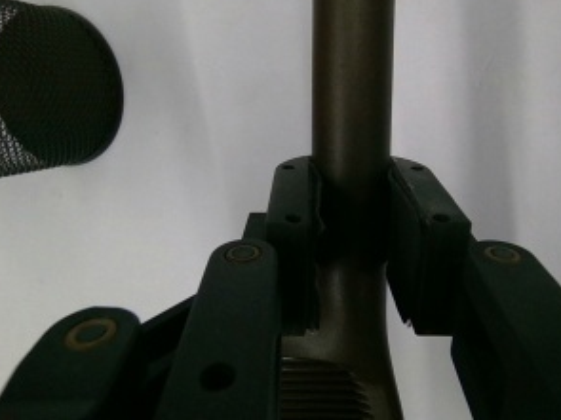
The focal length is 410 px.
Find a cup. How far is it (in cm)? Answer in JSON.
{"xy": [2, 88], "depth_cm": 15.8}
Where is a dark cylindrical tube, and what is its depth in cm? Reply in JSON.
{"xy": [350, 78], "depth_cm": 8.1}
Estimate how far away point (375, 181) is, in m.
0.089
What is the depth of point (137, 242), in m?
0.230
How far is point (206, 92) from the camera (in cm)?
20.0
